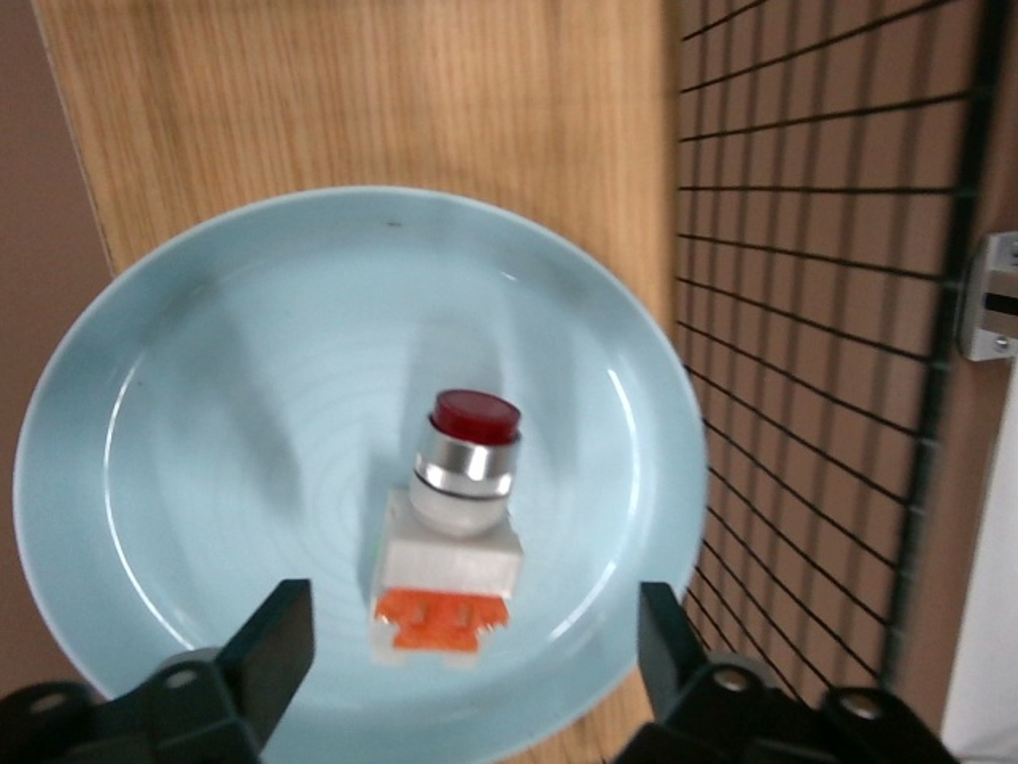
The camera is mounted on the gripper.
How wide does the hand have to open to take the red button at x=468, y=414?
That'd be about 2.2 cm.
